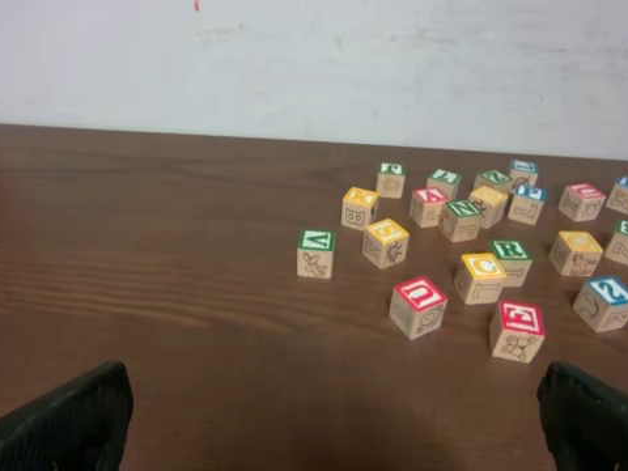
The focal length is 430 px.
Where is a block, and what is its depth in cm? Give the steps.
Pixel: (420, 300)
Endpoints: (396, 286), (438, 328)
Span in the image = sqrt((438 - 396)^2 + (328 - 286)^2) = 59 px
Physical span: about 4.6 cm
Depth = focal length * physical span / span in the image = 430 * 4.6 / 59 = 33.5 cm
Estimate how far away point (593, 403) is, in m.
0.076
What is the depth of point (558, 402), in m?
0.088
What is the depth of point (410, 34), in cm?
51.1
